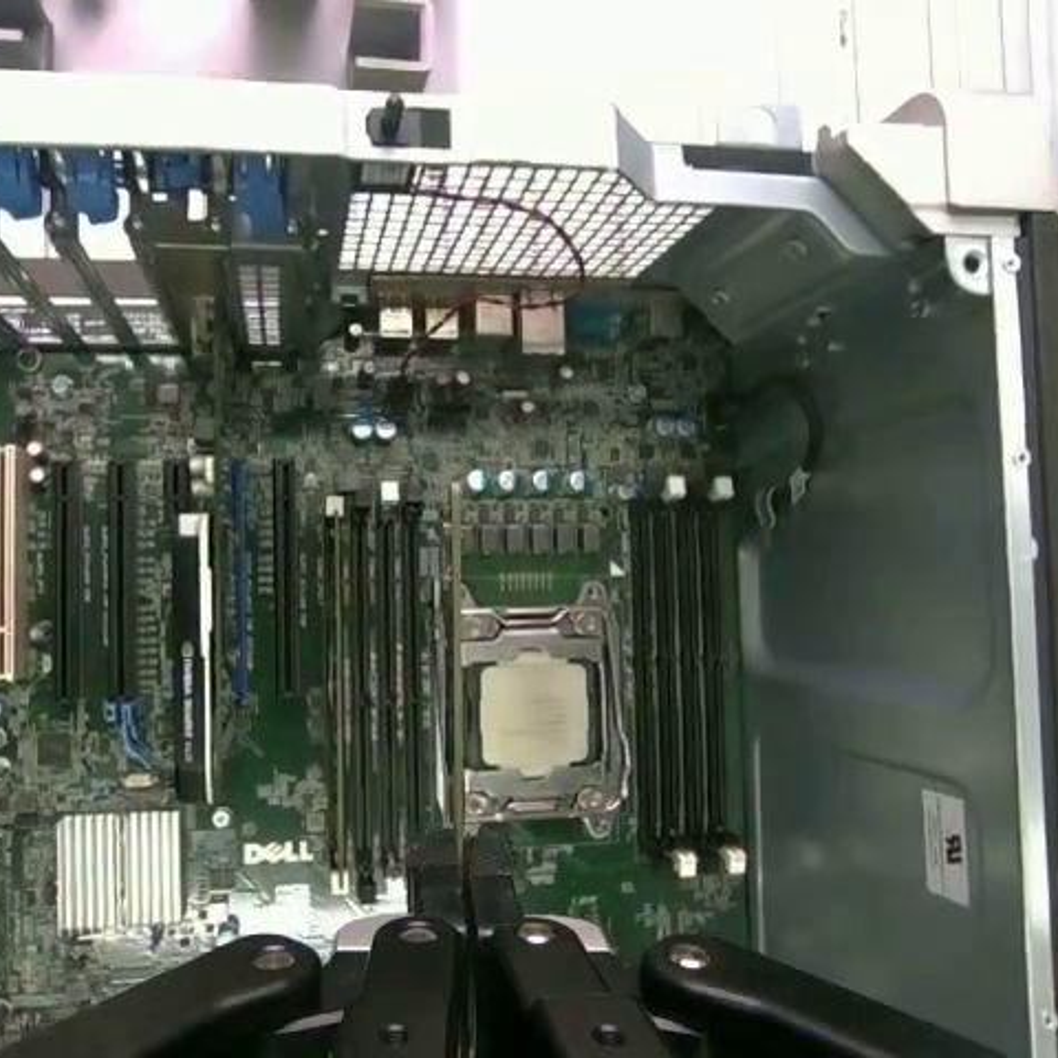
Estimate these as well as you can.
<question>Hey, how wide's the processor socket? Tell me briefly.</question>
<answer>Roughly 0.064 metres.</answer>
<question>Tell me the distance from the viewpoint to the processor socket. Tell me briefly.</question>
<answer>About 0.343 metres from the camera.</answer>
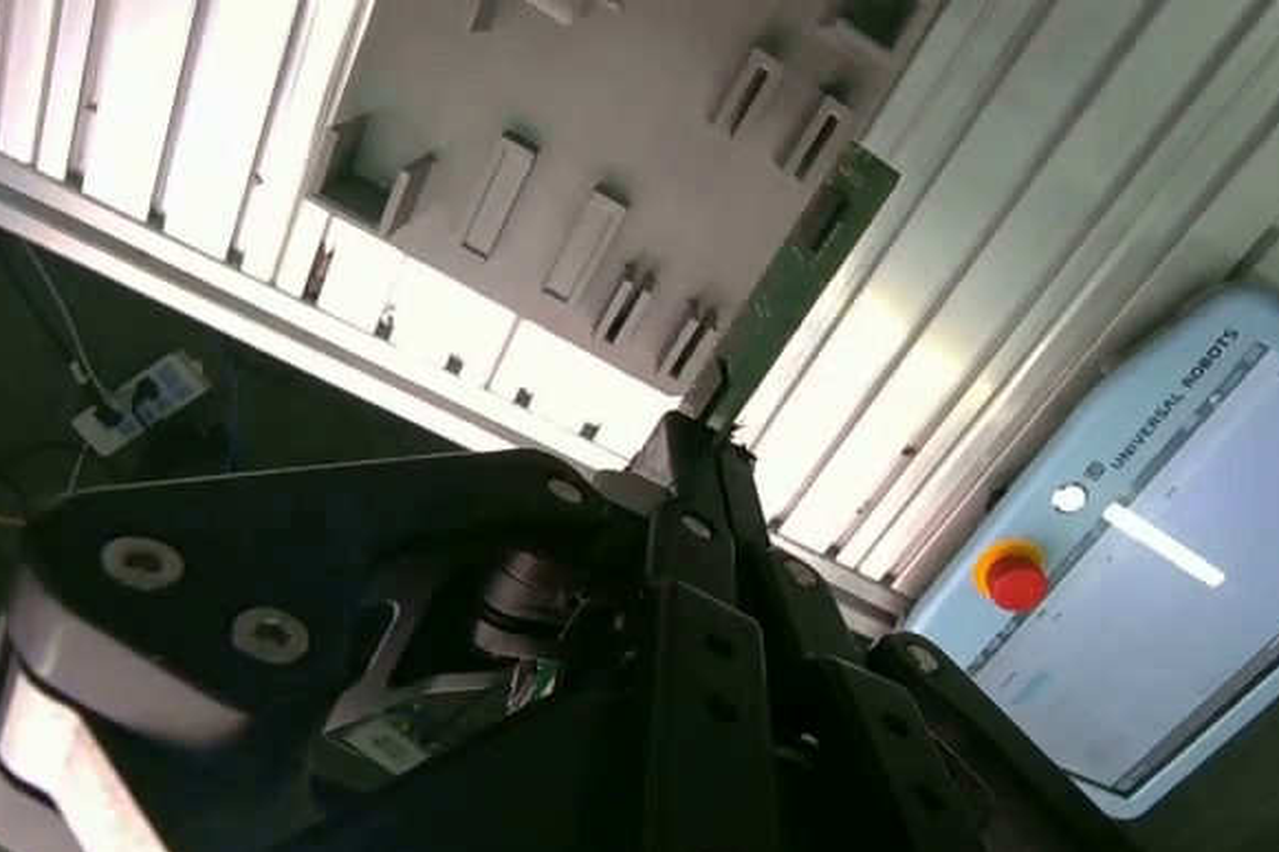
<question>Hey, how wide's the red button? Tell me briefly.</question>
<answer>Roughly 0.030 metres.</answer>
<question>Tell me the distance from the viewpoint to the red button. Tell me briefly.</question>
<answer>About 0.449 metres from the camera.</answer>
